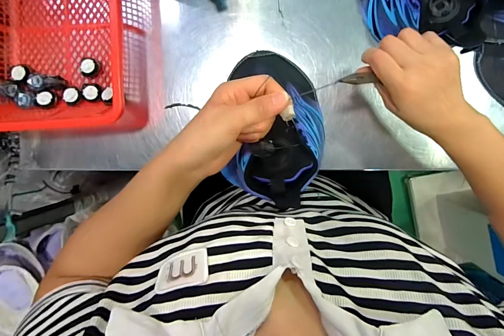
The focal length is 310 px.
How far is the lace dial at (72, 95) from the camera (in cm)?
45.0
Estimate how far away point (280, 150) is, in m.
0.372
